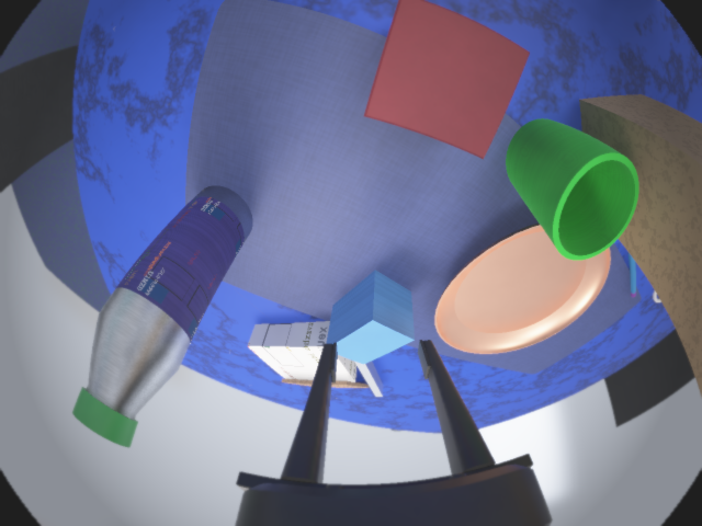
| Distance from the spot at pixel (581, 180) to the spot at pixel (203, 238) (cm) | 21.0 |
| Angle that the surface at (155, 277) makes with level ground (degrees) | 90 |
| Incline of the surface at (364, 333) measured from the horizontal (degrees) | 1 |
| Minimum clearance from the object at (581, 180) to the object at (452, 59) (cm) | 3.1 |
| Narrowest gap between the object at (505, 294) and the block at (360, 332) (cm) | 1.7 |
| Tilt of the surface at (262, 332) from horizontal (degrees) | 90 |
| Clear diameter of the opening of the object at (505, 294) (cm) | 16.1 |
